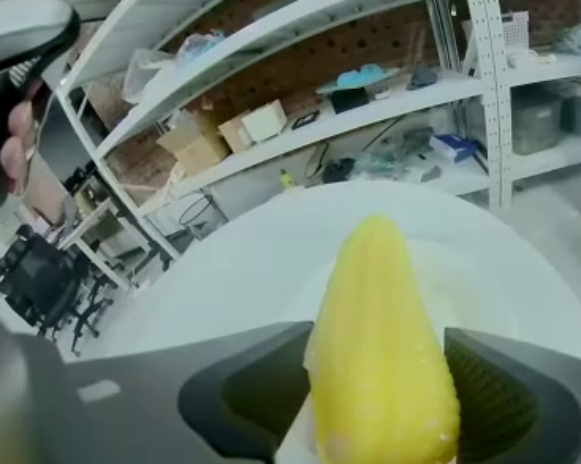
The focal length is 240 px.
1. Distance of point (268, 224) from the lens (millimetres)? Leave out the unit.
348
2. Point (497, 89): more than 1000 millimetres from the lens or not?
nope
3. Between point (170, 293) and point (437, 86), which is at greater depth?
point (437, 86)
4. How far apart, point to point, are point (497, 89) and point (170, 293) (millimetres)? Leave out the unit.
1006
